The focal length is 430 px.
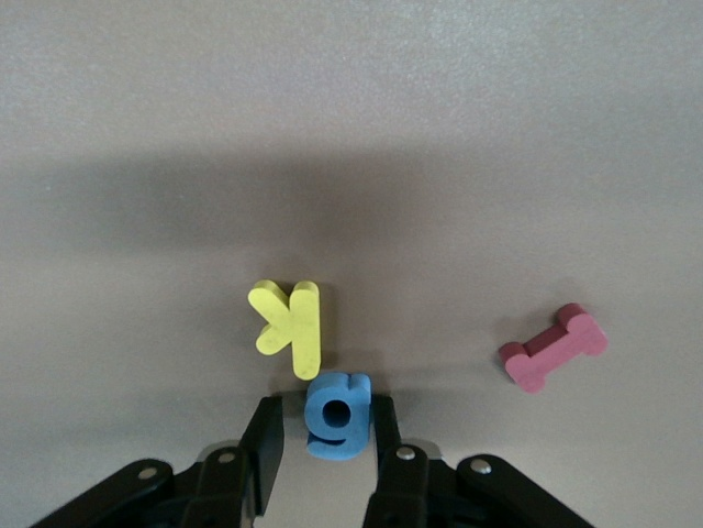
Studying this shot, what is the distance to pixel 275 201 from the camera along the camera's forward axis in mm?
131

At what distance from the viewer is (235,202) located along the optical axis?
0.132 meters

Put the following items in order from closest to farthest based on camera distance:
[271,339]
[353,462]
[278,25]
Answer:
[278,25] → [271,339] → [353,462]

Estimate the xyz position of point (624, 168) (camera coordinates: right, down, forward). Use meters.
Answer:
(0.080, -0.029, 0.125)

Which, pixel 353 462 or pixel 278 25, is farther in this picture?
pixel 353 462

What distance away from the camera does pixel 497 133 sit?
123 mm

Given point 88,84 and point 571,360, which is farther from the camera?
point 571,360

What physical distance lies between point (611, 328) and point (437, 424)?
69 mm

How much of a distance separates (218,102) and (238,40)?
1.8 cm

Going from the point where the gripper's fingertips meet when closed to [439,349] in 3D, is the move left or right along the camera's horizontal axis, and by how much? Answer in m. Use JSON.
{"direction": "right", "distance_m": 0.041}

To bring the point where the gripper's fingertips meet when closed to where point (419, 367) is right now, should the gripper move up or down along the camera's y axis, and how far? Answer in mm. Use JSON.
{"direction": "up", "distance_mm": 24}

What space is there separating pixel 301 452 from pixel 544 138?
139 millimetres

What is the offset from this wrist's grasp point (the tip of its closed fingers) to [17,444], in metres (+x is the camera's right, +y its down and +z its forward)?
(-0.122, 0.011, 0.002)

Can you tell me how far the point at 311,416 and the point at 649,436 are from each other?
125mm

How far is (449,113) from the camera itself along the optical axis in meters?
0.122

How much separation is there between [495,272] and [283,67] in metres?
0.089

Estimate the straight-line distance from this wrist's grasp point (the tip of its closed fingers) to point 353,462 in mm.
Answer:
20

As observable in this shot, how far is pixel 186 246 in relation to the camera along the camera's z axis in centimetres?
13.7

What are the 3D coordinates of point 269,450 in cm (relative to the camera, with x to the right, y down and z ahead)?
(-2.7, 6.0, 13.8)

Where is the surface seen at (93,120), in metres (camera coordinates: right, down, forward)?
(-0.077, -0.043, 0.125)

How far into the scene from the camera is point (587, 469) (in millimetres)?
162

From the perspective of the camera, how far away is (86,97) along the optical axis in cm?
12.3

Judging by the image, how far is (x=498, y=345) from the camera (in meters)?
0.146

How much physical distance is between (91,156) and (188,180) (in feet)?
0.098

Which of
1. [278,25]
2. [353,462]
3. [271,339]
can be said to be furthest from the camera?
[353,462]

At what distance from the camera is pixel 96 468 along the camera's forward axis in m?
0.169

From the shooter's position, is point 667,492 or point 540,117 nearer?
point 540,117
